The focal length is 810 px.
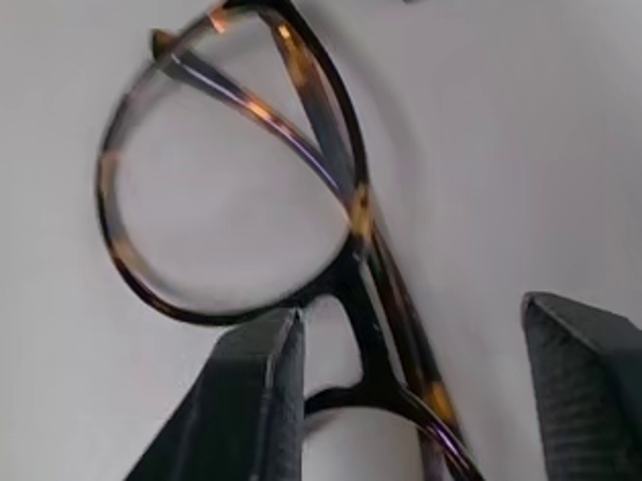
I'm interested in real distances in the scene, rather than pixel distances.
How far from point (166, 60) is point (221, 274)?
0.133ft

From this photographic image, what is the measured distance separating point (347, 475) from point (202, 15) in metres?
0.09

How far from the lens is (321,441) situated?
130 millimetres

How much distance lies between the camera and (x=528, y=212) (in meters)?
0.14

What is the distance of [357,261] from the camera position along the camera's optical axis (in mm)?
139

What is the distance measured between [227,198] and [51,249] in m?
0.03

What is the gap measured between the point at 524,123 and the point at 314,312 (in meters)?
0.05

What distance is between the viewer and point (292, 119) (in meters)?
0.14

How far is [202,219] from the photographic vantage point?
0.14 metres

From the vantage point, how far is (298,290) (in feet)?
0.45

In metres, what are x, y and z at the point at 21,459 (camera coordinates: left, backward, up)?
(0.046, -0.123, -0.034)

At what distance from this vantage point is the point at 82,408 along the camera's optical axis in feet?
0.41

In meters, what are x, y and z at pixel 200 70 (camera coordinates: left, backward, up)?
(0.022, -0.145, 0.031)

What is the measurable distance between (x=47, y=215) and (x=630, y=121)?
10.9 cm

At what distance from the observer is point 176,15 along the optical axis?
147mm

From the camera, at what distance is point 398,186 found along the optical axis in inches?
5.66

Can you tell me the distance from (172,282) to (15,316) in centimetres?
2.6

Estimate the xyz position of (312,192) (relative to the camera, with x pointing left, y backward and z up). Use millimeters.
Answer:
(1, -141, 8)
